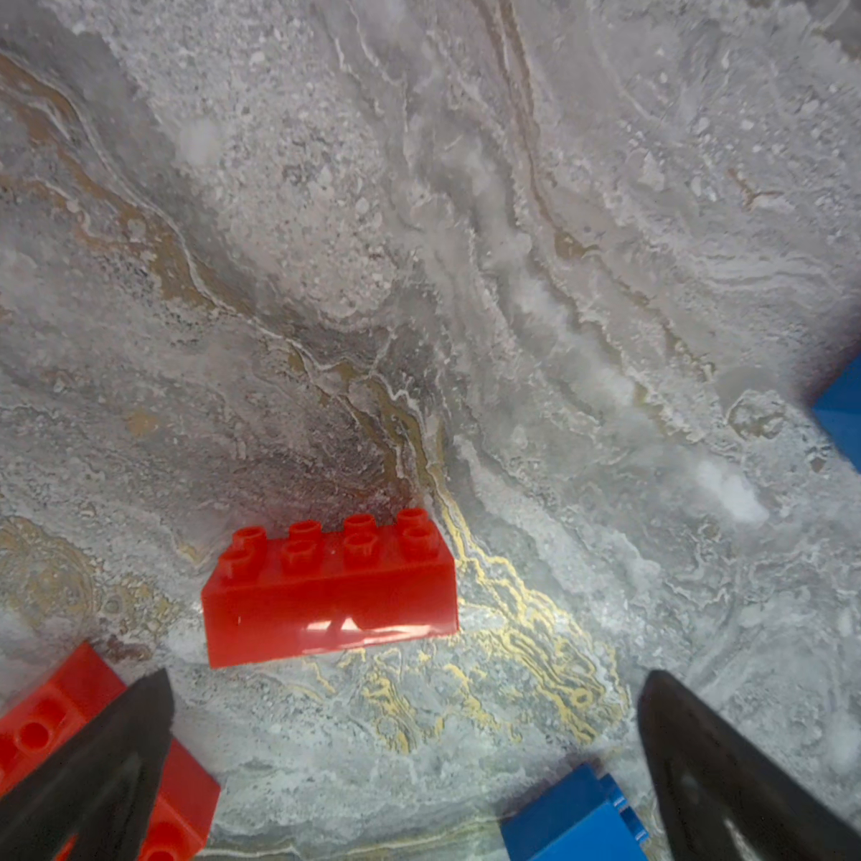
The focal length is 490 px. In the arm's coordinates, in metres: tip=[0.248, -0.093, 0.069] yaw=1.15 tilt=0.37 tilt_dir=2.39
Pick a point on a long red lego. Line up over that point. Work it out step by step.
Long red lego: at (312, 593)
Going straight down, the gripper lands at: (386, 620)
Offset right in the image ≈ -0.018 m
Offset up in the image ≈ 0.007 m
Image right, in the arm's axes = (cos(yaw), sin(yaw)) = (cos(1.15), sin(1.15)) = (0.408, 0.913)
Image up, in the arm's axes = (-sin(yaw), cos(yaw)) = (-0.913, 0.408)
Move = offset right × image right + offset up × image up = -0.018 × (0.408, 0.913) + 0.007 × (-0.913, 0.408) = (-0.014, -0.014) m
New position = tip + move = (0.248, -0.093) + (-0.014, -0.014) = (0.234, -0.107) m
Length of the move = √((-0.014)² + (-0.014)²) = 0.01980 m
Lined up before the move (within 0.02 m)? 0.01980 < 0.02, so yes
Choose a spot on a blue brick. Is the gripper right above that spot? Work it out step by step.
Blue brick: at (580, 823)
Going straight down, the gripper lands at: (386, 620)
Offset right in the image ≈ 0.065 m
Offset up in the image ≈ -0.080 m
Image right, in the arm's axes = (cos(yaw), sin(yaw)) = (cos(1.15), sin(1.15)) = (0.408, 0.913)
Image up, in the arm's axes = (-sin(yaw), cos(yaw)) = (-0.913, 0.408)
Move = offset right × image right + offset up × image up = 0.065 × (0.408, 0.913) + (-0.080) × (-0.913, 0.408) = (0.100, 0.027) m
New position = tip + move = (0.248, -0.093) + (0.100, 0.027) = (0.348, -0.066) m
Length of the move = √(0.100² + 0.027²) = 0.104 m
Lined up (within 0.02 m)? 0.104 ≥ 0.02, so no
